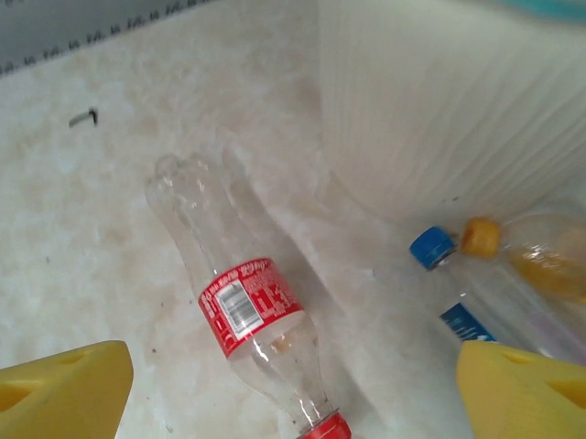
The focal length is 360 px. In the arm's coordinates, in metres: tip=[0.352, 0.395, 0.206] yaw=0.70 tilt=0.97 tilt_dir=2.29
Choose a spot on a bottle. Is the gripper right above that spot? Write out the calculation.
Bottle: at (263, 329)
Going straight down, the gripper lands at: (298, 398)
Offset right in the image ≈ -0.021 m
Offset up in the image ≈ 0.037 m
Image right, in the arm's axes = (cos(yaw), sin(yaw)) = (cos(0.70), sin(0.70)) = (0.765, 0.644)
Image up, in the arm's axes = (-sin(yaw), cos(yaw)) = (-0.644, 0.765)
Move = offset right × image right + offset up × image up = -0.021 × (0.765, 0.644) + 0.037 × (-0.644, 0.765) = (-0.040, 0.015) m
Goal = tip + move = (0.352, 0.395) + (-0.040, 0.015) = (0.312, 0.410) m
Distance to move = √((-0.040)² + 0.015²) = 0.043 m
Lined up (within 0.02 m)? 0.043 ≥ 0.02, so no
